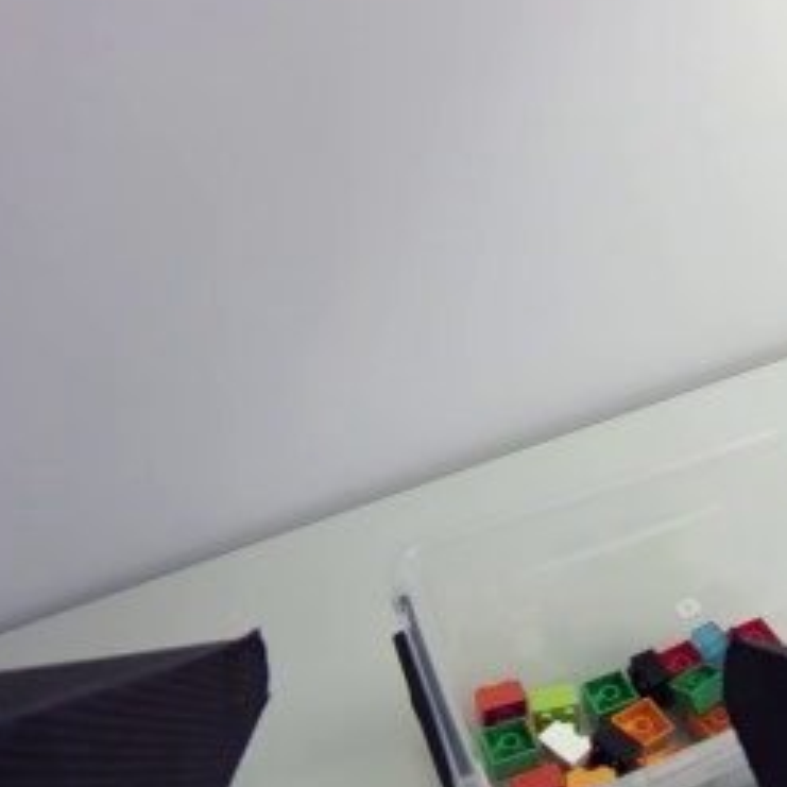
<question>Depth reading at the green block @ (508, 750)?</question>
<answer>17.3 in</answer>
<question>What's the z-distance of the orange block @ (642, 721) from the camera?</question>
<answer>18.2 in</answer>
